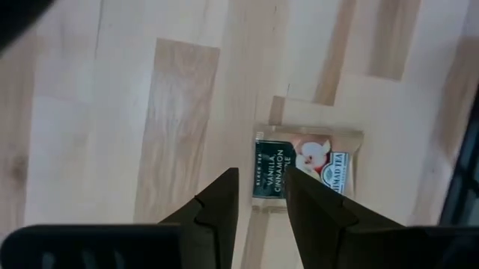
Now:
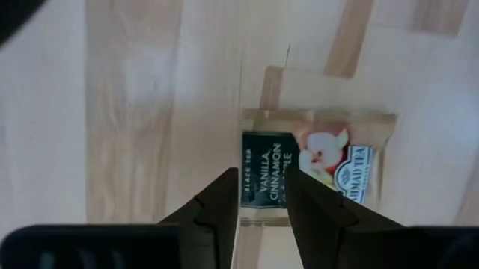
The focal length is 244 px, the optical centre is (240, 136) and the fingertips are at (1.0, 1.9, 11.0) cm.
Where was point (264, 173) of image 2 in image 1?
[271, 171]
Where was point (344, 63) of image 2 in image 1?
[326, 96]
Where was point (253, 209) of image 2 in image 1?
[261, 199]
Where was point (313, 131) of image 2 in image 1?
[306, 141]
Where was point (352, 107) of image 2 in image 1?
[332, 125]
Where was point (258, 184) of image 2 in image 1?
[266, 179]
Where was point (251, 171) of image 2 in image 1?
[261, 169]
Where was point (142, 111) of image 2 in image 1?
[185, 125]
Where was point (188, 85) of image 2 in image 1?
[219, 108]
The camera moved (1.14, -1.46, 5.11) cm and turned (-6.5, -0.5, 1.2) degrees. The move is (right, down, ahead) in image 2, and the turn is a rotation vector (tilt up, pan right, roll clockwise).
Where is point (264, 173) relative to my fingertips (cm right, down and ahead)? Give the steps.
Match in image 1: (271, 171)
Lens distortion: small
Corrected for the turn = (271, 171) rotated by (6.5, 0.5, -1.2) degrees = (273, 142)
Parallax in y = 142 − 173 = -31 px
Pixels from centre = 142 − 136 = 6 px
Depth = (focal length × move down − pixels from centre × move ahead) ÷ parallax = (244 × (-1.46) − 6 × 5.11) ÷ (-31) = (-356.24 − 30.66) ÷ (-31) = -386.9 ÷ (-31) = 12.5 cm
Right of the camera = (x − centre x) × depth ÷ focal length = (264 − 240) × 12.5 ÷ 244 = 1.2 cm
Down from the camera = (y − centre y) × depth ÷ focal length = (173 − 136) × 12.5 ÷ 244 = 1.9 cm
From the fingertips = (right, down, depth) − fingertips = (1.2, 1.9, 12.5) − (1.0, 1.9, 11.0) = (0.2, 0.0, 1.5) cm
Would closing now pinch that exact spot? maybe
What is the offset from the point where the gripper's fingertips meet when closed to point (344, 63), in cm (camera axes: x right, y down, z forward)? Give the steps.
Match in image 1: (326, 96)
Lens distortion: small, but the point shifts too little to triangulate reliably
Estimated depth ≈ 11.7 cm
Right of the camera = (x − centre x) × depth ÷ focal length = (344 − 240) × 11.7 ÷ 244 = 5.0 cm
Down from the camera = (y − centre y) × depth ÷ focal length = (63 − 136) × 11.7 ÷ 244 = -3.5 cm
From the fingertips = (right, down, depth) − fingertips = (5.0, -3.5, 11.7) − (1.0, 1.9, 11.0) = (4.0, -5.4, 0.7) cm
Would closing now pinch that exact spot? no
